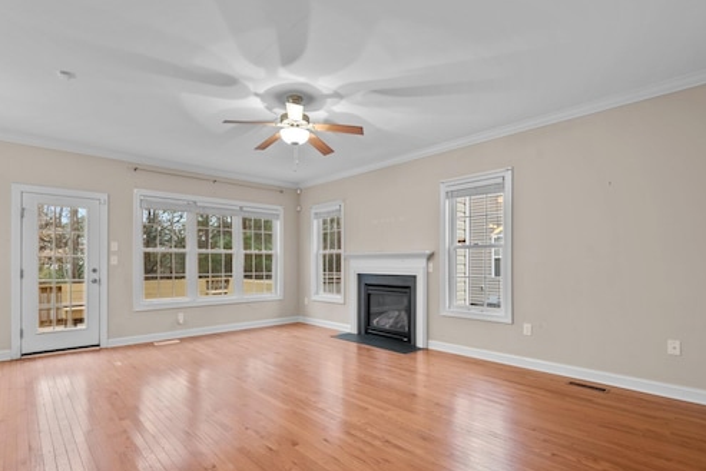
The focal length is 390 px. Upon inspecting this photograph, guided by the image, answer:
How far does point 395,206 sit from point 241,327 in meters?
3.32

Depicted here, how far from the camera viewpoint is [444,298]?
5065 millimetres

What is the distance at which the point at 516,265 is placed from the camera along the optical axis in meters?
4.40

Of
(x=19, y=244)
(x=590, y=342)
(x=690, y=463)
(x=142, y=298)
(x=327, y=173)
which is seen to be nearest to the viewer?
(x=690, y=463)

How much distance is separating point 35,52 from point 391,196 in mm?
4247

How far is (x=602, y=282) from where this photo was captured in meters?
3.77

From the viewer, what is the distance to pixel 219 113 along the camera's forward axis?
4043 millimetres

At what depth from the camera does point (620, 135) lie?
3.75 metres

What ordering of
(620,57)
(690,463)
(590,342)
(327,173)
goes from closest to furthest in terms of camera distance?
(690,463), (620,57), (590,342), (327,173)

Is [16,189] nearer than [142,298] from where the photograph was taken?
Yes

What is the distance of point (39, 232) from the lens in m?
4.76

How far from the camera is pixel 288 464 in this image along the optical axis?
7.19ft

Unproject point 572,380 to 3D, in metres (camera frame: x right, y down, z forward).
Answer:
(2.16, 1.44, 3.81)

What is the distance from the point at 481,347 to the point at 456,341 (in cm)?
36

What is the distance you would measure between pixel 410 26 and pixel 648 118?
2.46m

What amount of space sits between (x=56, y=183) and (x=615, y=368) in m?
6.64

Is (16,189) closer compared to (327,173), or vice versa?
(16,189)

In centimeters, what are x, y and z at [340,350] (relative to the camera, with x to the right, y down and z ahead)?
(-17, 153, 505)

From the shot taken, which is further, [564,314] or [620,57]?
[564,314]

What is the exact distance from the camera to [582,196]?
396 centimetres

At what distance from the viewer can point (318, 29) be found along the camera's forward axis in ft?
8.71

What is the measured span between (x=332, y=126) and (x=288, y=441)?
2.56 m

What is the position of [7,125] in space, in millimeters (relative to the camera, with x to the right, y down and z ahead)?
(-3884, -1228, 4342)
